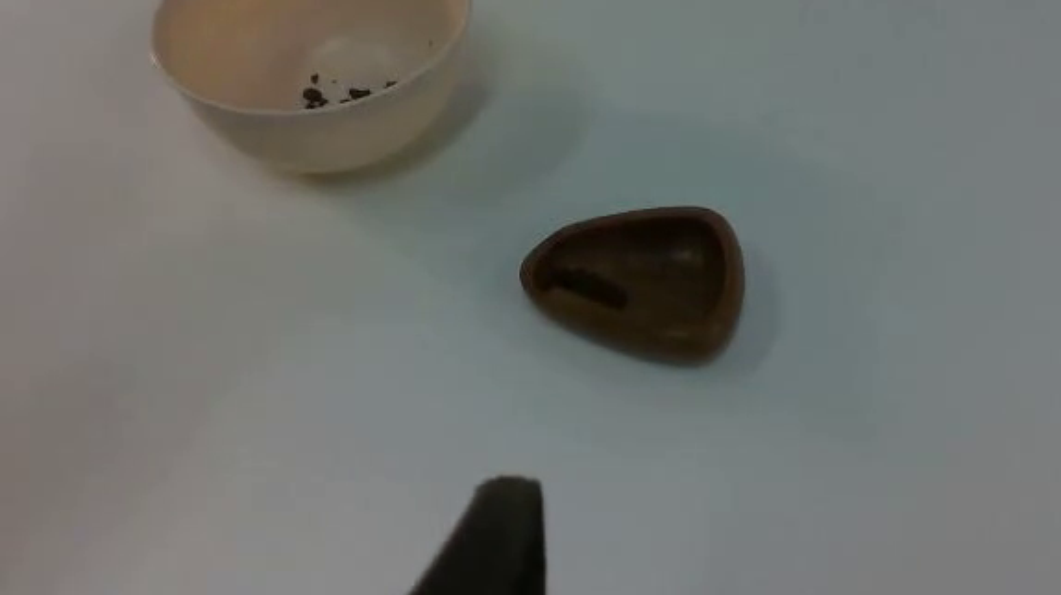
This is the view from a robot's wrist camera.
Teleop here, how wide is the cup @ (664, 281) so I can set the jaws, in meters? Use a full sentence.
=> The width of the cup @ (664, 281) is 0.064 m.
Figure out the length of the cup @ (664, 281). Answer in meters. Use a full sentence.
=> Along its longest axis, the cup @ (664, 281) measures 0.094 m.
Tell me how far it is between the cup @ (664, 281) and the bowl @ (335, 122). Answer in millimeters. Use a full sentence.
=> Going straight from the cup @ (664, 281) to the bowl @ (335, 122) covers 158 mm.
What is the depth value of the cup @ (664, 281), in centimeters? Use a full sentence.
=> The cup @ (664, 281) appears at a camera distance of 49.3 cm.
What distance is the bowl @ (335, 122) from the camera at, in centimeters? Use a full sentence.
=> The camera is separated from the bowl @ (335, 122) by 48.6 cm.
